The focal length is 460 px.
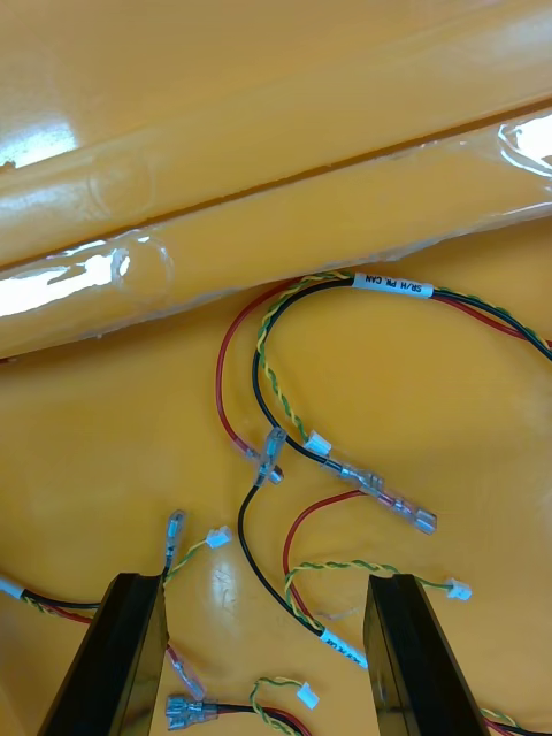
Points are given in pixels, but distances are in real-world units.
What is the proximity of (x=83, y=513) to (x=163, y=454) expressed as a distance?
0.139 feet

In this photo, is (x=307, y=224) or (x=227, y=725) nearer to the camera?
(x=307, y=224)

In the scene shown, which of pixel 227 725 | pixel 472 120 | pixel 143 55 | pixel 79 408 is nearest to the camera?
pixel 472 120

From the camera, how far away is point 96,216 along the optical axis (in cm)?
8.0

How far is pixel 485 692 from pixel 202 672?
0.115m

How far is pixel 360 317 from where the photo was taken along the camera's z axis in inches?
5.68

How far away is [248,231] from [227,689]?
0.195 metres

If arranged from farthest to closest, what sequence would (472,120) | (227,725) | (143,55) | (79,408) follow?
(227,725) → (79,408) → (143,55) → (472,120)

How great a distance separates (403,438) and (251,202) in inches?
4.12

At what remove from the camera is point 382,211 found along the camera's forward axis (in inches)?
2.97

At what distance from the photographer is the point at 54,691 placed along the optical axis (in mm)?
200

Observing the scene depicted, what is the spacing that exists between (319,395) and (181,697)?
0.487ft

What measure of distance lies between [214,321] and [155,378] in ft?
0.095

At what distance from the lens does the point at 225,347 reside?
150 mm

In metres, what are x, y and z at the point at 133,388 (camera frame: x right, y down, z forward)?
(-0.046, 0.007, 0.157)

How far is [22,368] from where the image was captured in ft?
0.522

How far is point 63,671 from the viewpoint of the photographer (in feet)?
0.644

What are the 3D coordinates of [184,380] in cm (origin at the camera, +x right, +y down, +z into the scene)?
(-2.8, 0.4, 15.5)

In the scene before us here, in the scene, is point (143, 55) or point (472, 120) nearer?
point (472, 120)

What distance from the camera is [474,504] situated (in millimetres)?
158

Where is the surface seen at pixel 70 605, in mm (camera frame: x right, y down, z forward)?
(-80, 98, 184)

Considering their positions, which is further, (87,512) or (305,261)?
(87,512)

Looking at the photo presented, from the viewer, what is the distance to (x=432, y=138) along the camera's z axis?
2.84 inches
